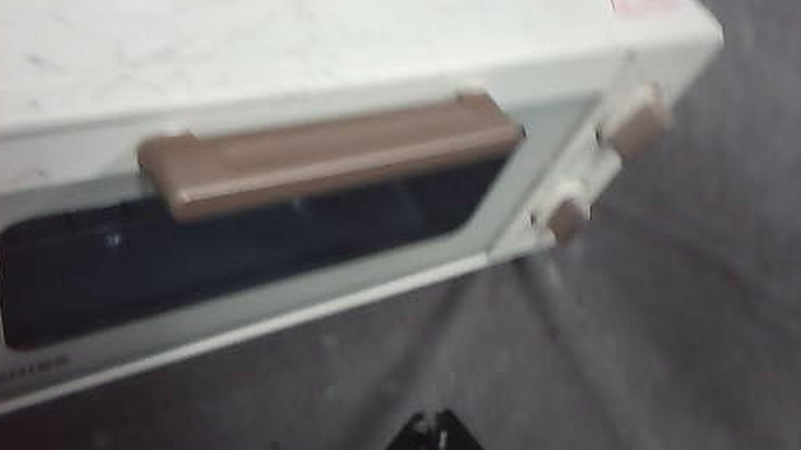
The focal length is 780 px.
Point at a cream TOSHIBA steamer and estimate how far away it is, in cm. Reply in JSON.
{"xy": [217, 90], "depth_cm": 24.1}
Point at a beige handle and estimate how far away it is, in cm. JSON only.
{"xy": [205, 177], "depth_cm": 23.6}
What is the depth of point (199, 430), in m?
0.385
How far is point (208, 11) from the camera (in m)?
0.259
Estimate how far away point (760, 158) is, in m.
0.703
